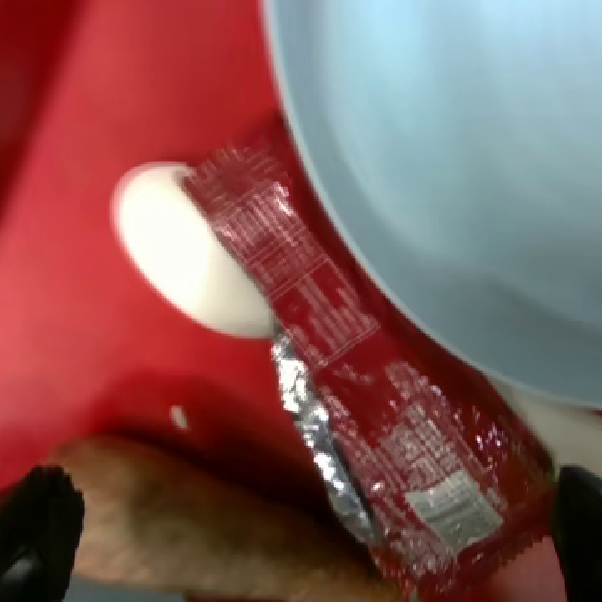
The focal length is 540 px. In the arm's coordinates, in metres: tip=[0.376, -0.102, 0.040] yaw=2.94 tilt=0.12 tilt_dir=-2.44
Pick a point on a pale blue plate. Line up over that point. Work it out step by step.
Pale blue plate: at (566, 184)
Spot straight below the gripper: (301, 406)
Error right in the image ≈ 0.061 m
Error up in the image ≈ 0.047 m
Image right, in the arm's axes = (cos(yaw), sin(yaw)) = (cos(2.94), sin(2.94)) = (-0.980, 0.200)
Image up, in the arm's axes = (-sin(yaw), cos(yaw)) = (-0.200, -0.980)
Move = error right * image right + error up * image up = 0.061 * (-0.980, 0.200) + 0.047 * (-0.200, -0.980) = (-0.069, -0.034) m
New position = tip + move = (0.376, -0.102) + (-0.069, -0.034) = (0.307, -0.136) m
Length of the move = sqrt((-0.069)^2 + (-0.034)^2) = 0.077 m
Lined up to begin with (within 0.02 m)? 0.077 >= 0.02, so no
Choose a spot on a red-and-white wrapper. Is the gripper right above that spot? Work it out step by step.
Red-and-white wrapper: at (363, 402)
Spot straight below the gripper: (301, 406)
Error right in the image ≈ 0.014 m
Error up in the image ≈ 0.001 m
Image right, in the arm's axes = (cos(yaw), sin(yaw)) = (cos(2.94), sin(2.94)) = (-0.980, 0.200)
Image up, in the arm's axes = (-sin(yaw), cos(yaw)) = (-0.200, -0.980)
Move = error right * image right + error up * image up = 0.014 * (-0.980, 0.200) + 0.001 * (-0.200, -0.980) = (-0.014, 0.002) m
New position = tip + move = (0.376, -0.102) + (-0.014, 0.002) = (0.362, -0.100) m
Length of the move = sqrt((-0.014)^2 + 0.002^2) = 0.014 m
Lined up (within 0.02 m)? 0.014 < 0.02, so yes
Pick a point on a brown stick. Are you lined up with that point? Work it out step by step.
Brown stick: at (198, 519)
Spot straight below the gripper: (301, 406)
Error right in the image ≈ -0.025 m
Error up in the image ≈ -0.032 m
Image right, in the arm's axes = (cos(yaw), sin(yaw)) = (cos(2.94), sin(2.94)) = (-0.980, 0.200)
Image up, in the arm's axes = (-sin(yaw), cos(yaw)) = (-0.200, -0.980)
Move = error right * image right + error up * image up = -0.025 * (-0.980, 0.200) + (-0.032) * (-0.200, -0.980) = (0.031, 0.026) m
New position = tip + move = (0.376, -0.102) + (0.031, 0.026) = (0.407, -0.076) m
Length of the move = sqrt(0.031^2 + 0.026^2) = 0.040 m
Lined up (within 0.02 m)? 0.040 >= 0.02, so no
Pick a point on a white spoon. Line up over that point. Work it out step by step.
White spoon: at (189, 266)
Spot straight below the gripper: (301, 406)
Error right in the image ≈ -0.025 m
Error up in the image ≈ 0.029 m
Image right, in the arm's axes = (cos(yaw), sin(yaw)) = (cos(2.94), sin(2.94)) = (-0.980, 0.200)
Image up, in the arm's axes = (-sin(yaw), cos(yaw)) = (-0.200, -0.980)
Move = error right * image right + error up * image up = -0.025 * (-0.980, 0.200) + 0.029 * (-0.200, -0.980) = (0.019, -0.033) m
New position = tip + move = (0.376, -0.102) + (0.019, -0.033) = (0.395, -0.135) m
Length of the move = sqrt(0.019^2 + (-0.033)^2) = 0.038 m
Lined up to begin with (within 0.02 m)? 0.038 >= 0.02, so no
